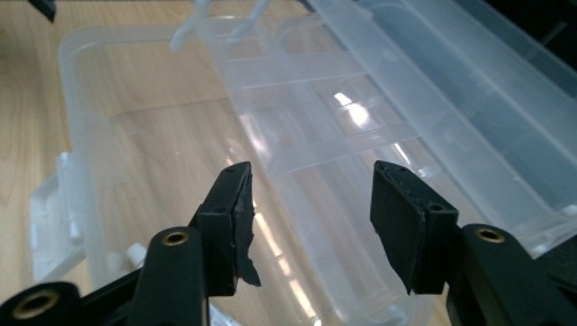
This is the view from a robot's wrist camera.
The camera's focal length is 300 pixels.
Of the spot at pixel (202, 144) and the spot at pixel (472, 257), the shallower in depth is the spot at pixel (472, 257).
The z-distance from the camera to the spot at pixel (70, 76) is 228 mm.
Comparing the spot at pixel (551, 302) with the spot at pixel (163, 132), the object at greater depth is the spot at pixel (163, 132).
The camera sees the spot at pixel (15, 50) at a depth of 351 mm.
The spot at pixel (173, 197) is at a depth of 293 mm.
